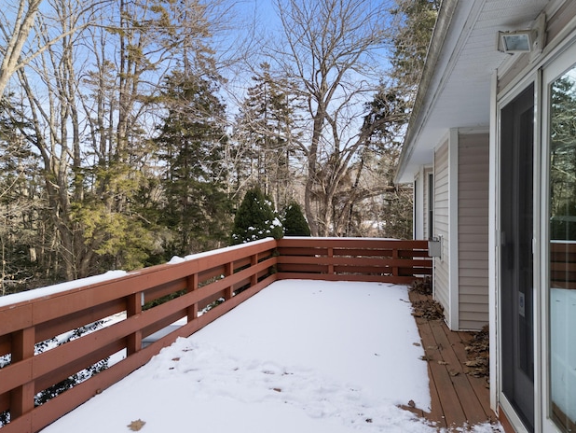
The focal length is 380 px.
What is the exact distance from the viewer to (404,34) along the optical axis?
11329 millimetres

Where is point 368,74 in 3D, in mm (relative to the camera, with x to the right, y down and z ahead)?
(2468, -4357, 11704)

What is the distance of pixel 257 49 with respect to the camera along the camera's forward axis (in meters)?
11.7

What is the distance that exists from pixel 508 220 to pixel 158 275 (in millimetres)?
2584

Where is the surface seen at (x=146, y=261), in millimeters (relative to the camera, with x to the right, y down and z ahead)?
(-5037, 1611, 13608)

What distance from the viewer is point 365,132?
480 inches

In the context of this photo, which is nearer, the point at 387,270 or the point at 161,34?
the point at 387,270

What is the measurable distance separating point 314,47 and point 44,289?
446 inches

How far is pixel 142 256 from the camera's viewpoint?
12.7 m

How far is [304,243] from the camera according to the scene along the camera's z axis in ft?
23.3

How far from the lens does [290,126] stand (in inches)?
480

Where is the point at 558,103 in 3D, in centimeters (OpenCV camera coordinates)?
(106, -44, 149)

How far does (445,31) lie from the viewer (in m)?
1.88

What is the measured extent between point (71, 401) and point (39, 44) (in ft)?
39.1

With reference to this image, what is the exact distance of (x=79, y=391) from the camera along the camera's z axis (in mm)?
2320

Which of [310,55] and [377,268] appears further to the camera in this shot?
[310,55]

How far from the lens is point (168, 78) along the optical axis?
12.9 m

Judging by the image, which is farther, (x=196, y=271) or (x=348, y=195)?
(x=348, y=195)

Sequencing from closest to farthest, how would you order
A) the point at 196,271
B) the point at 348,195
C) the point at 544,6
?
the point at 544,6, the point at 196,271, the point at 348,195

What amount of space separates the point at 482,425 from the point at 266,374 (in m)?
1.41

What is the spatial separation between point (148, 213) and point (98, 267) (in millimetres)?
2418

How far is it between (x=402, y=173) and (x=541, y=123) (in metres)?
5.93

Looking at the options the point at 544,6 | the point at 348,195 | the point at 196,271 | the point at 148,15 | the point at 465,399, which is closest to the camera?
the point at 544,6
